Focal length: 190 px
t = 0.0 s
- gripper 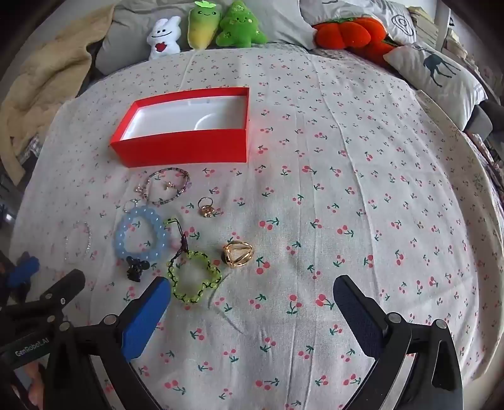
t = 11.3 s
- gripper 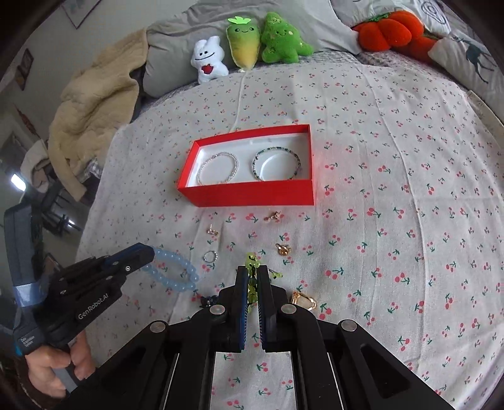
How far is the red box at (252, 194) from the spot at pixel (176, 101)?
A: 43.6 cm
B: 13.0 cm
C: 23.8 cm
A
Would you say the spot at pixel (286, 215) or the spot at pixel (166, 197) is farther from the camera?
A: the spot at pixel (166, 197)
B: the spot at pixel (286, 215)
A
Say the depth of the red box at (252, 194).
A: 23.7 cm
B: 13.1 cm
A
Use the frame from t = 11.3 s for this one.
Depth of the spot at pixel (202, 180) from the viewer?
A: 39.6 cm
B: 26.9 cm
B
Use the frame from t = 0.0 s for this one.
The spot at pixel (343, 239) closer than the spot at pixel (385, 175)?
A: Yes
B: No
A
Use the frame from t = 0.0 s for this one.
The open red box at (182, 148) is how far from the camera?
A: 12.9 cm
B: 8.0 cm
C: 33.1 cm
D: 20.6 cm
D
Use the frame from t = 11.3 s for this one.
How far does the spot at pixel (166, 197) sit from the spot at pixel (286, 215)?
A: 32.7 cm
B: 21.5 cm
B
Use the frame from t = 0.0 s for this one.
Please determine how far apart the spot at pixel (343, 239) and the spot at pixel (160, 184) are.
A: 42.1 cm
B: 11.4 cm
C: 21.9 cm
C
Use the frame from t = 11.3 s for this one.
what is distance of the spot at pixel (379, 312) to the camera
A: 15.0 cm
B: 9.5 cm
A
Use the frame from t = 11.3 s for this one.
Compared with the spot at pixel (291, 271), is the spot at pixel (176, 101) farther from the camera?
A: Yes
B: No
A
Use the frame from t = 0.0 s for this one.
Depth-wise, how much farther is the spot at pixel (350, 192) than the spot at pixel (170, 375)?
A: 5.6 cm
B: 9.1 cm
B
